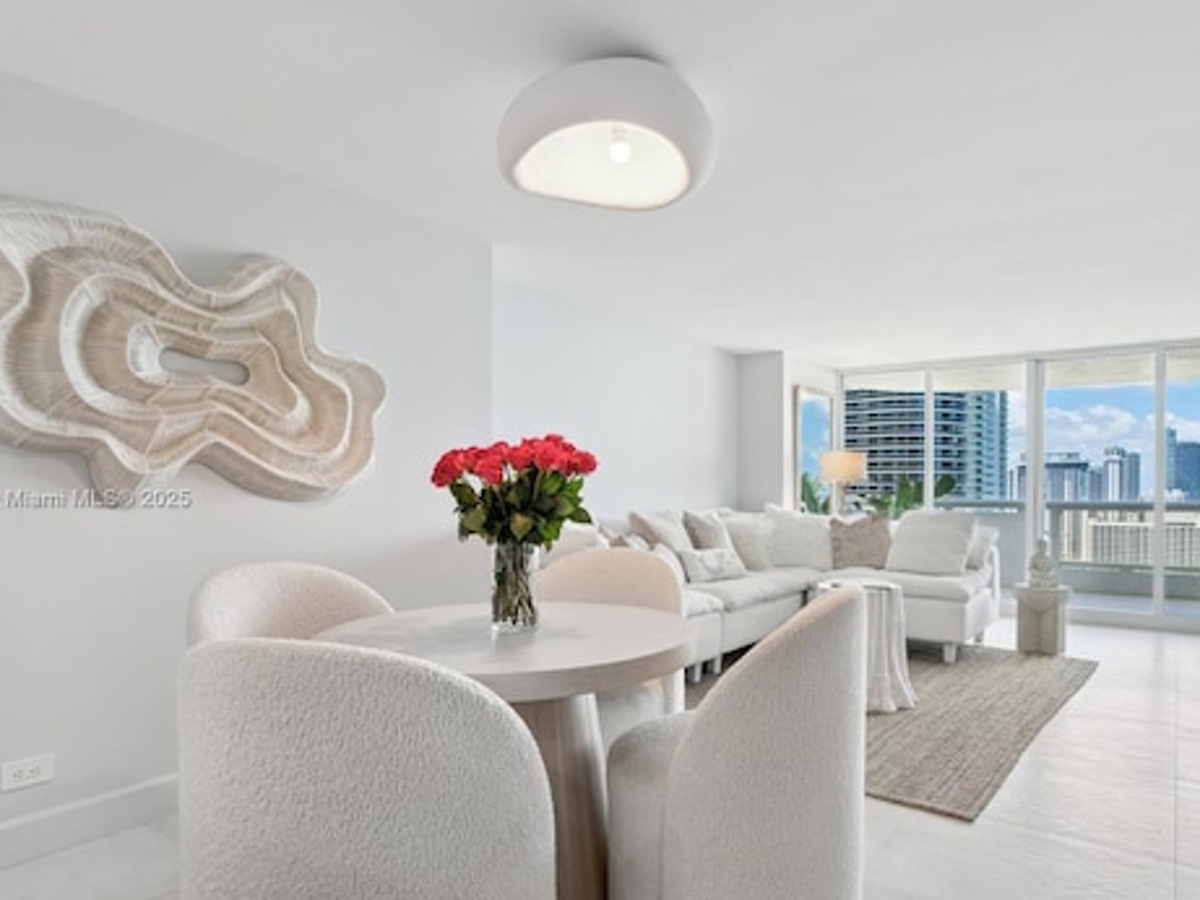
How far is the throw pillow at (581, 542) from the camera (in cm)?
429.5
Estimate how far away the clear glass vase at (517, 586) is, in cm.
198.9
